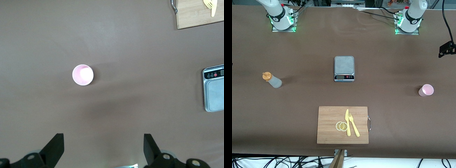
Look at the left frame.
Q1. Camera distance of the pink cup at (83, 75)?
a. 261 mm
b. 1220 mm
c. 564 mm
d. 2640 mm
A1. c

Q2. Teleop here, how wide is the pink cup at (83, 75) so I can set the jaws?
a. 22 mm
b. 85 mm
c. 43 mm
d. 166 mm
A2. b

